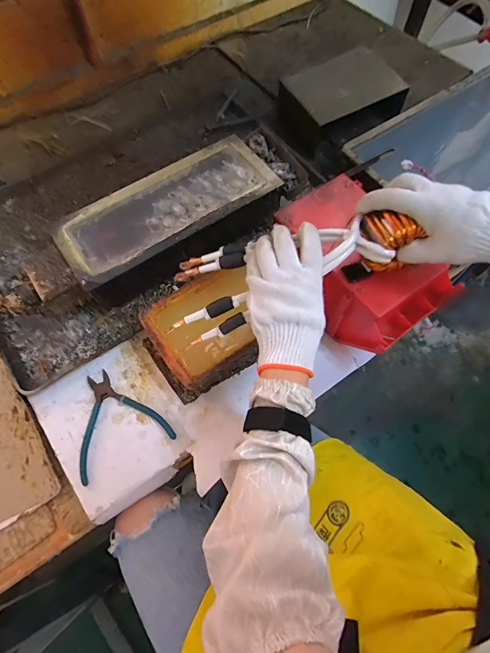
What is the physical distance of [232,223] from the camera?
0.555 meters

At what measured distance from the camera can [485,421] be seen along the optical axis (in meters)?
1.380

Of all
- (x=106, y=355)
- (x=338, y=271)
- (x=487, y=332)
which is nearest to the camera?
(x=338, y=271)

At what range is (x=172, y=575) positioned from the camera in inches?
16.90

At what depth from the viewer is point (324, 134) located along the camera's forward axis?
0.727m

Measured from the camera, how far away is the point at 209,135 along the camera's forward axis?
2.370 ft

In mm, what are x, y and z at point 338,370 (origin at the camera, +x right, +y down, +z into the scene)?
(133, 63, 513)

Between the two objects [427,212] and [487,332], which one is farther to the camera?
[487,332]

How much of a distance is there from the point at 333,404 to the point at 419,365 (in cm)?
40.6

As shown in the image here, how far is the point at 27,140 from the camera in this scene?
2.416ft

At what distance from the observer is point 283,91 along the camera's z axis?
2.316ft

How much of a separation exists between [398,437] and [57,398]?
3.750 ft

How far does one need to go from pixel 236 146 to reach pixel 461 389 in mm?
1291

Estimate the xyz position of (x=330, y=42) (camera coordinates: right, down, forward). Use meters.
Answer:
(0.218, -0.725, 0.917)

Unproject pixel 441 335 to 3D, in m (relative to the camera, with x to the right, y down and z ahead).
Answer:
(0.779, 0.035, 1.428)

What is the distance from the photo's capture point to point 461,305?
57.35 inches

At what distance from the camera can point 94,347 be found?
0.539 meters

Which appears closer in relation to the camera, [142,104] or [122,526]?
[122,526]

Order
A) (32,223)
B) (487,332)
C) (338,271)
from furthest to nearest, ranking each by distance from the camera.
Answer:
(487,332) > (32,223) > (338,271)

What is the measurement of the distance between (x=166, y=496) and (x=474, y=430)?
1.300 metres

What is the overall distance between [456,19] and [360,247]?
1211 millimetres

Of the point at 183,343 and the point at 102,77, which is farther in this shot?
the point at 102,77

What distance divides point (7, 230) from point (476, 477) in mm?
1508
